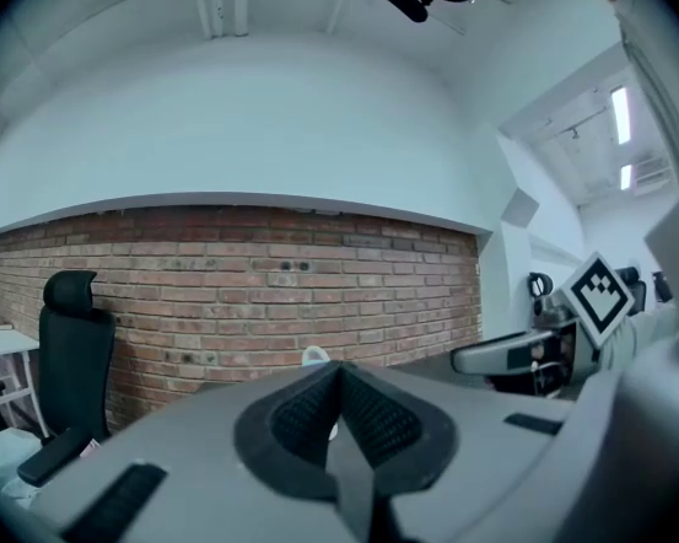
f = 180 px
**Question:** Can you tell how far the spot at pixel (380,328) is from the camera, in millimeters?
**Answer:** 774 millimeters

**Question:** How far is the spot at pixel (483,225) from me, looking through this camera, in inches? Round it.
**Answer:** 35 inches

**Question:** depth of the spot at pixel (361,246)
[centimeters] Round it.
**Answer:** 80 centimeters

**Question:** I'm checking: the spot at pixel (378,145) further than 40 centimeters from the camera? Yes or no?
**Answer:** yes

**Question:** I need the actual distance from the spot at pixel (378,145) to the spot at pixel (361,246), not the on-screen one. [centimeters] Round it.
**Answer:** 47 centimeters

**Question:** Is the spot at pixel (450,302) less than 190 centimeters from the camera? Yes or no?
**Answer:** yes

